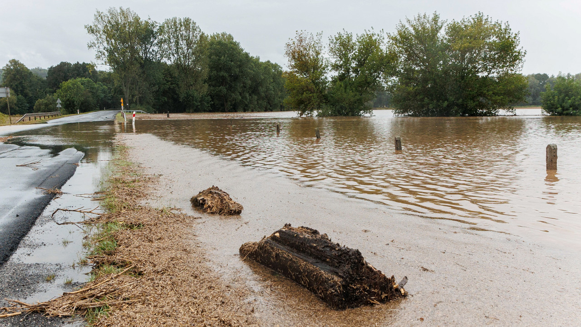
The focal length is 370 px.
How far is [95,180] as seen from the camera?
8781 mm

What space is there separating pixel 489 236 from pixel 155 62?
7191 centimetres

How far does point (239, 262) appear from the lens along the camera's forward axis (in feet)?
13.8

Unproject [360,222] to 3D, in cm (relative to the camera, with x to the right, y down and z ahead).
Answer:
(110, 92, 581)

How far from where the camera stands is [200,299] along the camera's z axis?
3.30 meters

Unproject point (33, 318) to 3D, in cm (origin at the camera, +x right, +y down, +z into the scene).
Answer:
(-206, 124, 298)

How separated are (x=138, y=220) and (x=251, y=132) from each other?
20.6m

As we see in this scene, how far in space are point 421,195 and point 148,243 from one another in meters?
5.34

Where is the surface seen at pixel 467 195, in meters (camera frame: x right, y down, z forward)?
(3.56, 0.63, 7.48)

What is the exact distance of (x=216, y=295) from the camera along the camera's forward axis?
3.39m

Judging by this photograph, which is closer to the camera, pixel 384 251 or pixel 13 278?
pixel 13 278

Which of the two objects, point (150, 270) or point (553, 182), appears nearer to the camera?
point (150, 270)

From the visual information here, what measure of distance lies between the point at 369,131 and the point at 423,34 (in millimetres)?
25508

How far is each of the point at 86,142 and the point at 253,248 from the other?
57.9 ft

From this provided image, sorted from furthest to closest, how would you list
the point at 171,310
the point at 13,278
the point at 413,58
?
the point at 413,58 → the point at 13,278 → the point at 171,310

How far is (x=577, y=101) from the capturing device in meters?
42.6

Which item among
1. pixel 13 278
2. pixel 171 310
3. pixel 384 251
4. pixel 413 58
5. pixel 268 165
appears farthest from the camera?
pixel 413 58

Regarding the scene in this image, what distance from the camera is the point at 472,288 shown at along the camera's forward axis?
3604 millimetres

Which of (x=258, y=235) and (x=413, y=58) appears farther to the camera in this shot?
(x=413, y=58)

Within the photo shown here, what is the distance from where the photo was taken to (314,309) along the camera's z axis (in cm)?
322

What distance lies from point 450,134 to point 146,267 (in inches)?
850

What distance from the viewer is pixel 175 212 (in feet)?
20.4

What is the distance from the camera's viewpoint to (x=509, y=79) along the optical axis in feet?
142
